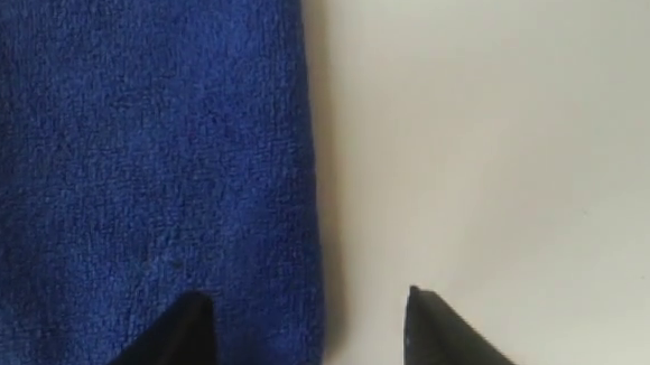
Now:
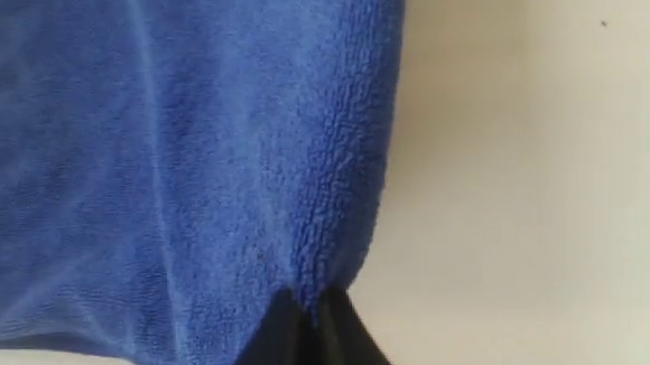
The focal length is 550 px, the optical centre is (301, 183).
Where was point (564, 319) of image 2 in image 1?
[533, 308]
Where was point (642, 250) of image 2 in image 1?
[628, 210]
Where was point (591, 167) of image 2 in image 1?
[563, 102]
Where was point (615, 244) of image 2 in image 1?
[595, 204]
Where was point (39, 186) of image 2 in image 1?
out of view
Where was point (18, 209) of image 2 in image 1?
out of view
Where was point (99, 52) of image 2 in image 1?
out of view
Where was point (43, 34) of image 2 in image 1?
out of view
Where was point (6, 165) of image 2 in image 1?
out of view
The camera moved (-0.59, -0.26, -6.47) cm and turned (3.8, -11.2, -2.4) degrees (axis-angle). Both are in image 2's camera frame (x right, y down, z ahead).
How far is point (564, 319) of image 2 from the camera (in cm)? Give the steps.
Match in image 1: (533, 308)
Lens distortion: small
With the camera's turn undone = (533, 308) rotated by (-3.8, 11.2, 2.4) degrees = (672, 377)
Shift in x = 672 - 564 = 108 px
Pixels from centre = 672 - 301 = 371 px
Depth = (focal length * move right - pixels from centre * move ahead) / shift = (550 * (-0.59) - 371 * (-6.47)) / 108 = (-324.5 - (-2400.37)) / 108 = 2075.87 / 108 = 19.2 cm
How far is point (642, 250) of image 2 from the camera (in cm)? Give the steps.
Match in image 1: (628, 210)
Lens distortion: small
With the camera's turn undone = (628, 210) rotated by (-3.8, 11.2, 2.4) degrees = (796, 272)
Shift in x = 796 - 642 = 154 px
Pixels from centre = 796 - 301 = 495 px
Depth = (focal length * move right - pixels from centre * move ahead) / shift = (550 * (-0.59) - 495 * (-6.47)) / 154 = (-324.5 - (-3202.65)) / 154 = 2878.15 / 154 = 18.7 cm
